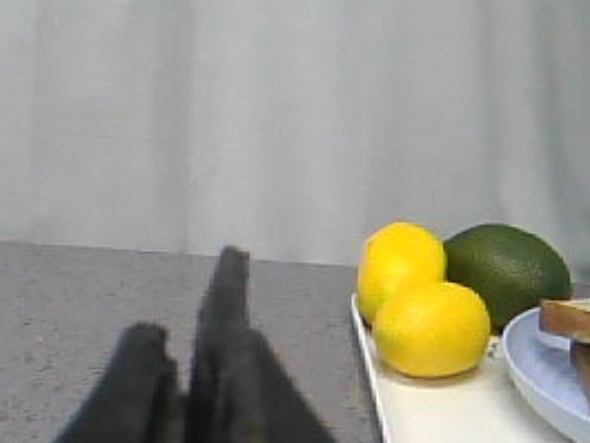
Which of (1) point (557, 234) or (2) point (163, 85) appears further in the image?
(1) point (557, 234)

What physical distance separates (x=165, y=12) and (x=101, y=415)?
2.380ft

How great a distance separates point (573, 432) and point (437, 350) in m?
0.096

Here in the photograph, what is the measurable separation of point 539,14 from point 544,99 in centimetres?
6.4

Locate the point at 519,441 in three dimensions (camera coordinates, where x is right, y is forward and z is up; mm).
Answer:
(120, 610, -118)

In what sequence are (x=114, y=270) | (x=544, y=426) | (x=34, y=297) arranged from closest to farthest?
1. (x=544, y=426)
2. (x=34, y=297)
3. (x=114, y=270)

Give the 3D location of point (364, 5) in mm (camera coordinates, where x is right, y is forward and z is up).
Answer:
(51, 806, 160)

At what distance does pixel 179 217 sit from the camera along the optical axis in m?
0.851

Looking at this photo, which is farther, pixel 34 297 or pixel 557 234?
pixel 557 234

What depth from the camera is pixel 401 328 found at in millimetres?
654

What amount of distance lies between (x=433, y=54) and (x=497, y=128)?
0.076 m

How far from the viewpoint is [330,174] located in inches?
33.34

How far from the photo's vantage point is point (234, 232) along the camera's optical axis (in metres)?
0.858

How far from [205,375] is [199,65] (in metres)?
0.708

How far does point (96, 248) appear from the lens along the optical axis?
2.804 feet

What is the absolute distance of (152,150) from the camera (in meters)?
0.833

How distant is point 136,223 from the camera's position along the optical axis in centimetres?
85.1

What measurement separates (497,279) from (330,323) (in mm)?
114

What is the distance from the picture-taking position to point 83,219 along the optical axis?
84.6 cm

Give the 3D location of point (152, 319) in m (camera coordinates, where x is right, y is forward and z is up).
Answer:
(-0.095, 0.727, -0.065)

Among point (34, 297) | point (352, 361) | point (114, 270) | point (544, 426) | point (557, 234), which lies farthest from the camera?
point (557, 234)

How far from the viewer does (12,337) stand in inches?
26.78

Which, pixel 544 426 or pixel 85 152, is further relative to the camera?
pixel 85 152
